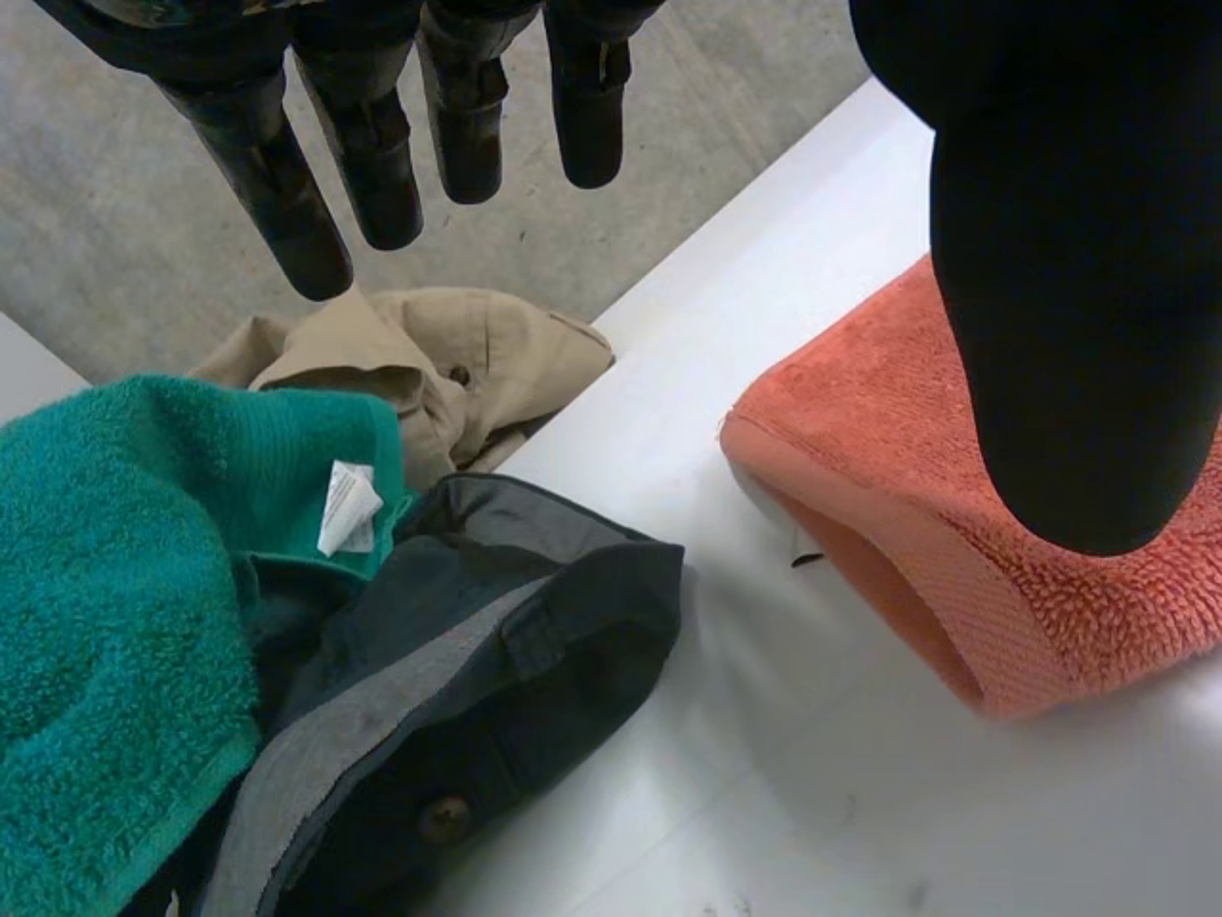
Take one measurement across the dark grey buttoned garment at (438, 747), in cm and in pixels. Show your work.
Physical size ≈ 8.0 cm
Opposite edges: (314, 656), (517, 805)
Size in pixels = √((517 − 314)² + (805 − 656)²) = 252 px
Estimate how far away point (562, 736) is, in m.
0.231
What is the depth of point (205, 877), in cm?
18.0
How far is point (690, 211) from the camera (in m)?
0.683
